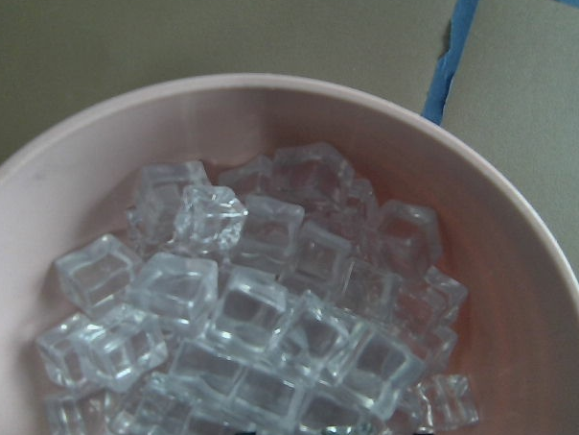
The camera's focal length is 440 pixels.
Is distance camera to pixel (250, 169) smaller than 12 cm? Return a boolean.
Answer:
false
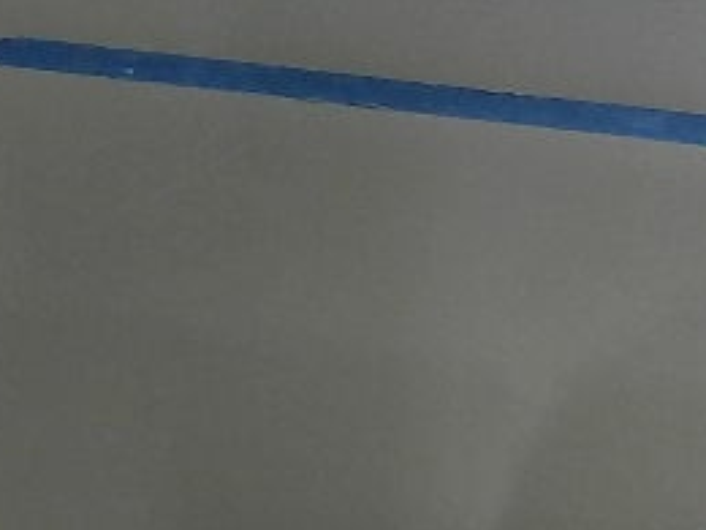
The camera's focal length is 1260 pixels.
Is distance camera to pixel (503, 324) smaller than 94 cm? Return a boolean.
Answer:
true
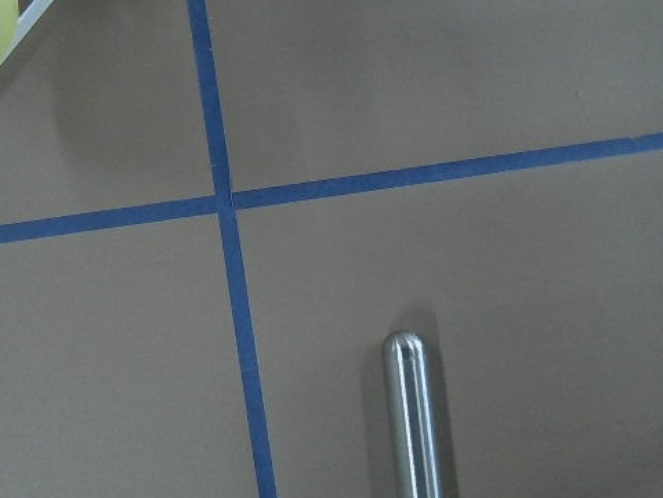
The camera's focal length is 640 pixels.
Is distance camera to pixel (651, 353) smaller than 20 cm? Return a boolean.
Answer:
false
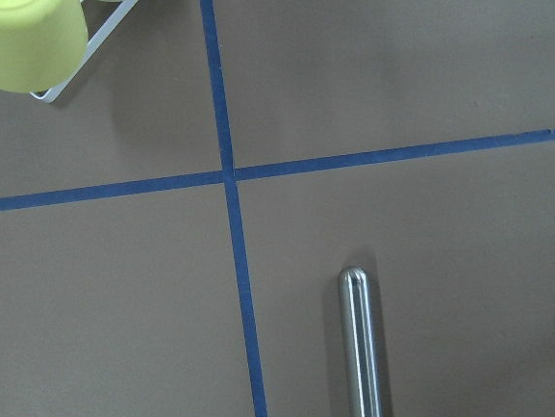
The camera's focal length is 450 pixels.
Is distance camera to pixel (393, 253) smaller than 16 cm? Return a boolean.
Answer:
false
